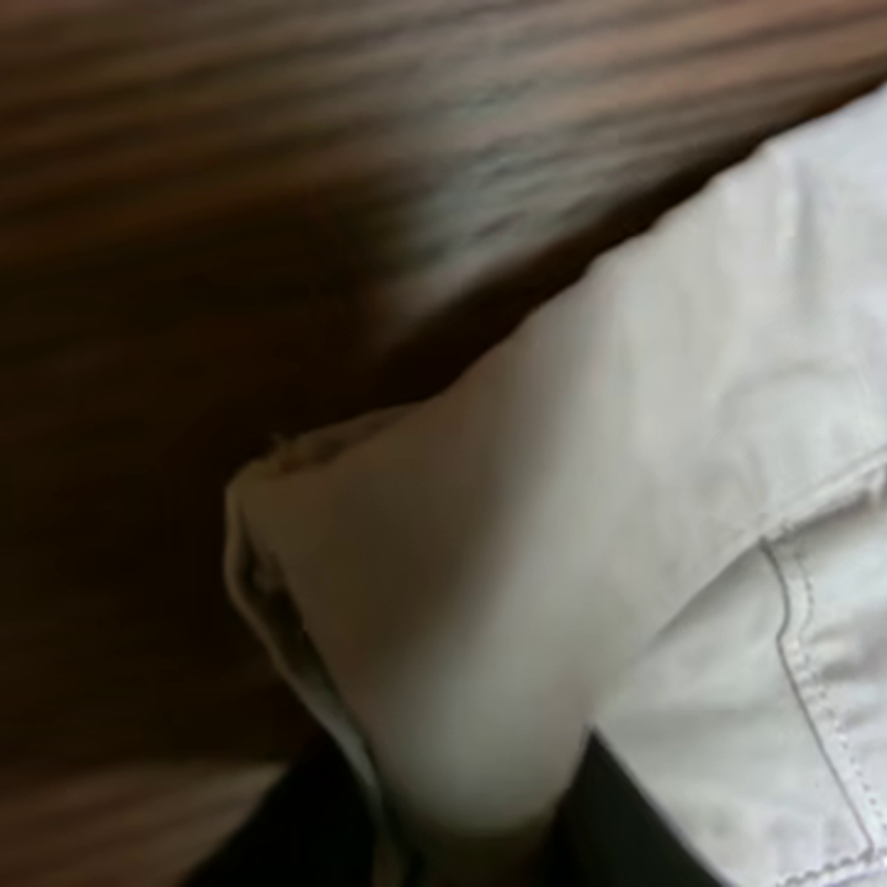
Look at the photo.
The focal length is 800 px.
<question>Move the jaws to point at the cloth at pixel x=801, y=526: how far each way?
A. 1.7 in to the left, 0.8 in up
B. 1.7 in to the right, 0.8 in up</question>
<answer>B. 1.7 in to the right, 0.8 in up</answer>
<question>Along the gripper's axis, how far is the cloth ahead of the jaws?
A. 1.6 in
B. 1.0 in
C. 0.6 in</question>
<answer>C. 0.6 in</answer>
